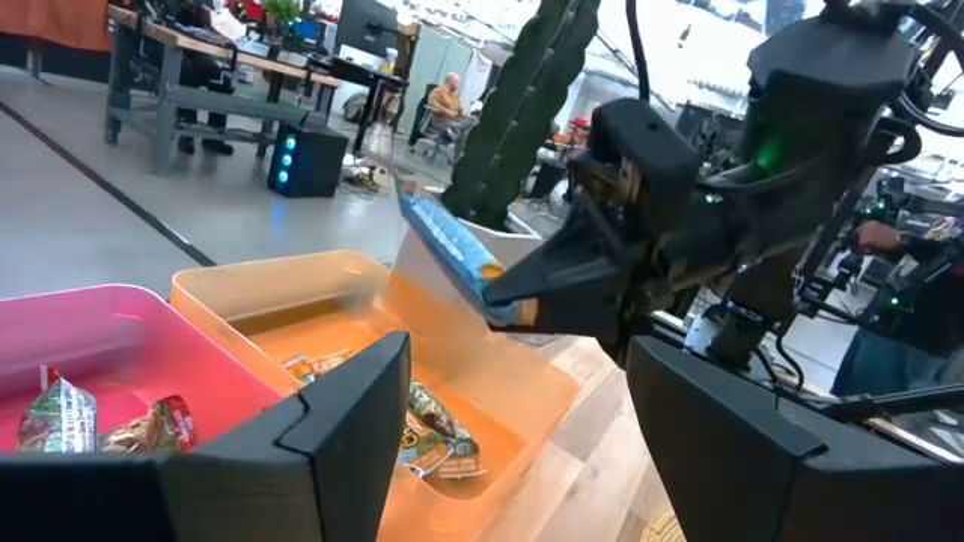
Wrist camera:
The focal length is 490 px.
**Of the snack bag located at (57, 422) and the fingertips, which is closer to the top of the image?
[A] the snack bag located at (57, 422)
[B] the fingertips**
[B] the fingertips

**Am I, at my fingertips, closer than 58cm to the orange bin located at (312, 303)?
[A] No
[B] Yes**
[B] Yes

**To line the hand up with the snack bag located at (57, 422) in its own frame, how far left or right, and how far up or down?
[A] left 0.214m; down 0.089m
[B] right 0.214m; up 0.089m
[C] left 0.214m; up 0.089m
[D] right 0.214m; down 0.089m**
[A] left 0.214m; down 0.089m

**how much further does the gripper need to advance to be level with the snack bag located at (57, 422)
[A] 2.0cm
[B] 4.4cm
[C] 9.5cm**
[C] 9.5cm

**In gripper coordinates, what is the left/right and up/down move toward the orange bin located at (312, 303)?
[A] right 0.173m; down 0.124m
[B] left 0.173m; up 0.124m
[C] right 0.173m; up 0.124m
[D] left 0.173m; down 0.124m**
[D] left 0.173m; down 0.124m

